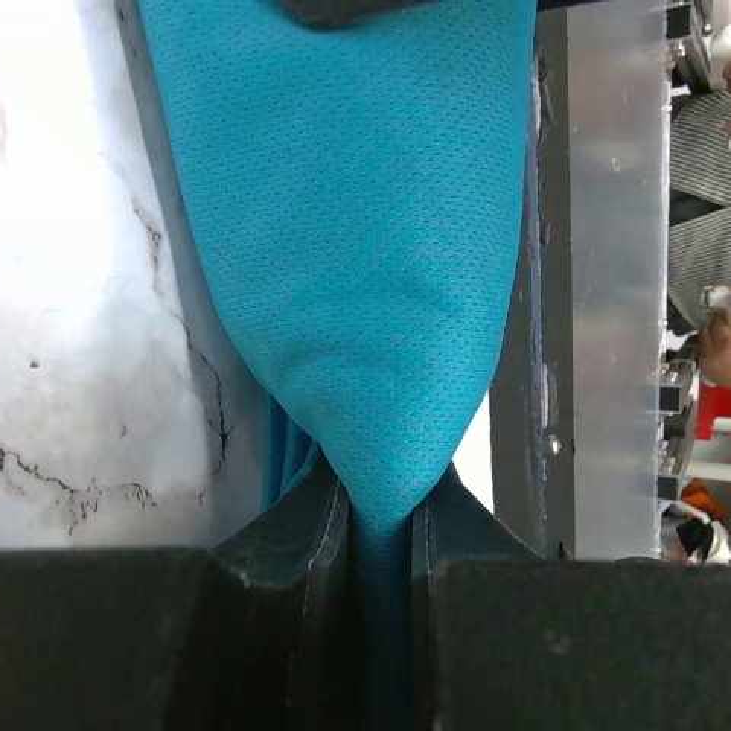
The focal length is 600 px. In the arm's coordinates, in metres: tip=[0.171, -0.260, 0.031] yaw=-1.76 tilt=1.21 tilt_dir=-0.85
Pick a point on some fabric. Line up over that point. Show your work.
Fabric: at (347, 160)
Where the gripper would land: (325, 441)
Offset right in the picture ≈ -0.045 m (as if seen from straight overhead; perspective puts the point's pixel right of the landing spot)
Offset up in the picture ≈ 0.054 m
Picture right, in the arm's axes = (cos(yaw), sin(yaw)) = (cos(-1.76), sin(-1.76)) = (-0.188, -0.982)
Picture up, in the arm's axes = (-sin(yaw), cos(yaw)) = (0.982, -0.188)
Move = offset right · picture right + offset up · picture up = -0.045 · (-0.188, -0.982) + 0.054 · (0.982, -0.188) = (0.061, 0.034) m
Target = tip + move = (0.171, -0.260) + (0.061, 0.034) = (0.232, -0.226) m
Distance to move = √(0.061² + 0.034²) = 0.070 m
Lined up to begin with (within 0.02 m)? 0.070 ≥ 0.02, so no
